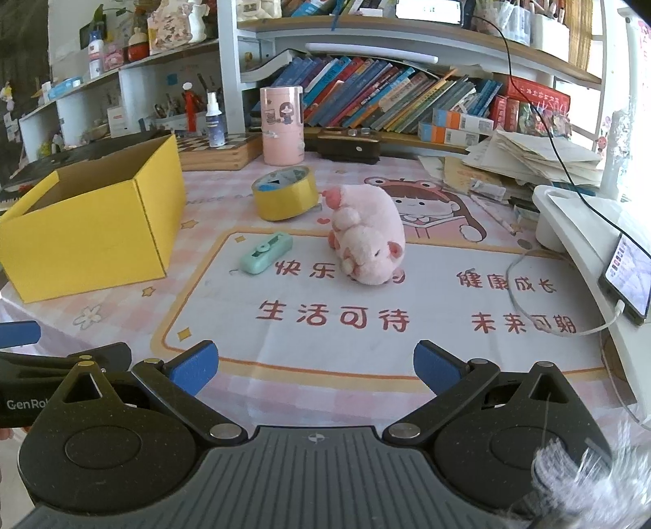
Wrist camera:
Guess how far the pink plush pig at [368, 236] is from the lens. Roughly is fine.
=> 27 centimetres
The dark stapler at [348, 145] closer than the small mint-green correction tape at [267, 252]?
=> nope
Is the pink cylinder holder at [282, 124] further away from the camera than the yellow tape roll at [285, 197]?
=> yep
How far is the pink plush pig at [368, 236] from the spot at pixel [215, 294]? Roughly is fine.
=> 16 centimetres
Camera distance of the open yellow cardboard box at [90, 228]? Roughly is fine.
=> 25 centimetres
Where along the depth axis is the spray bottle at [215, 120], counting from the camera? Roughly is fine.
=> 54 centimetres
